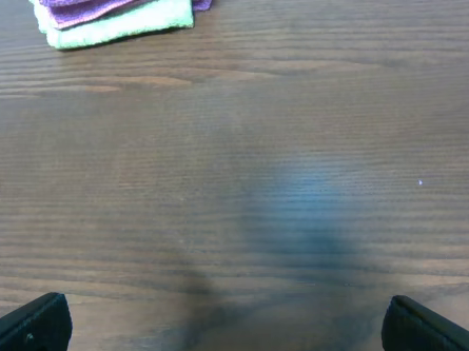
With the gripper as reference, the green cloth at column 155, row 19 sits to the left.
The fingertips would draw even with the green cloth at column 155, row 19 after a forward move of 28.8 centimetres.
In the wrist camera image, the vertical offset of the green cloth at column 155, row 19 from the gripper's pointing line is 7.5 centimetres up.
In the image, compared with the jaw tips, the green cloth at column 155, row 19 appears higher.
